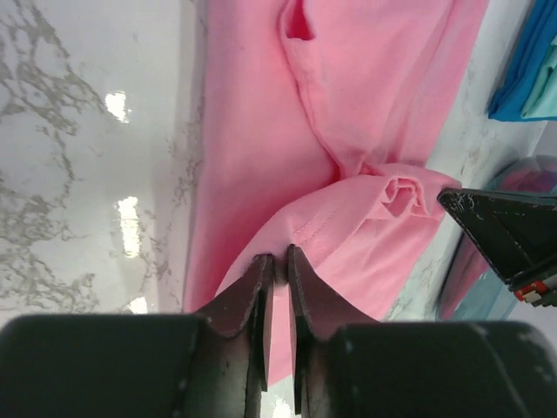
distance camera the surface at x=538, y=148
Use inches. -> That's 21.7 inches.
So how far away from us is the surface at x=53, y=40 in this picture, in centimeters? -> The camera is 10.8 centimeters from the surface at x=53, y=40.
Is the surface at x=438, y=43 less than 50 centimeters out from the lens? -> yes
